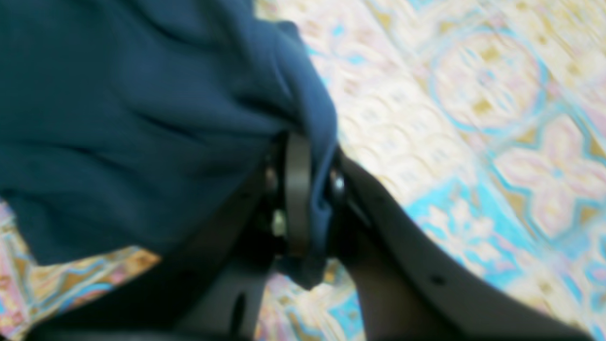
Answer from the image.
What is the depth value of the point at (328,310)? 0.215 meters
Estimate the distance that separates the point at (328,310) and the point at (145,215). 0.143 meters
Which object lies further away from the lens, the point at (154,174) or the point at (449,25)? the point at (449,25)
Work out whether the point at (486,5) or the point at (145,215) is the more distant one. the point at (486,5)
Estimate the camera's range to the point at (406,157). 0.224 meters
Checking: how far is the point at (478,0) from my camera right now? 0.233 meters
